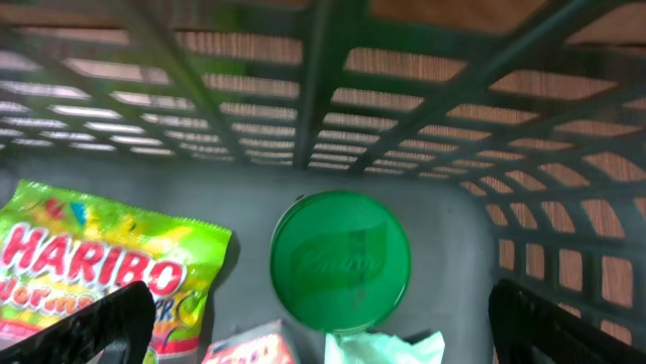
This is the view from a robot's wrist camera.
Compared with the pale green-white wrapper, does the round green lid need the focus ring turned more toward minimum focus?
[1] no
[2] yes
2
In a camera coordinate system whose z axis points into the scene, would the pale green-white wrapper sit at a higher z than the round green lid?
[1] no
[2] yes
2
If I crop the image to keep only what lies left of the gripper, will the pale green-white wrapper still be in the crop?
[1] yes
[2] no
2
